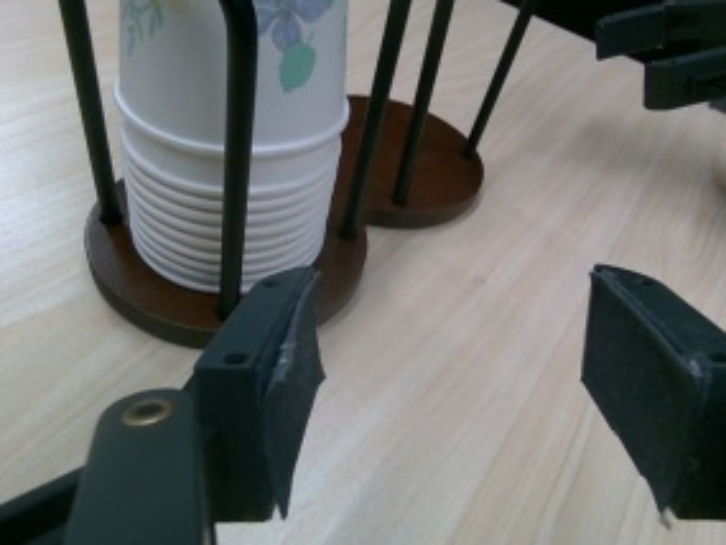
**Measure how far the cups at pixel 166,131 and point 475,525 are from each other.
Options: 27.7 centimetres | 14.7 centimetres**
14.7 centimetres

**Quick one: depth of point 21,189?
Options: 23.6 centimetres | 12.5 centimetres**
23.6 centimetres

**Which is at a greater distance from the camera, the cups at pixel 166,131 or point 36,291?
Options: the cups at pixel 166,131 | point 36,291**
point 36,291

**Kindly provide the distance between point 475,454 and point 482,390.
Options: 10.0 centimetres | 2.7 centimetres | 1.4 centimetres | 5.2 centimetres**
2.7 centimetres

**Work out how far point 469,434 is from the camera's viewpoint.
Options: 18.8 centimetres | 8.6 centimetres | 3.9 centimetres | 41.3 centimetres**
18.8 centimetres

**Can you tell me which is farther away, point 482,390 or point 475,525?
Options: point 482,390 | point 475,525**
point 482,390

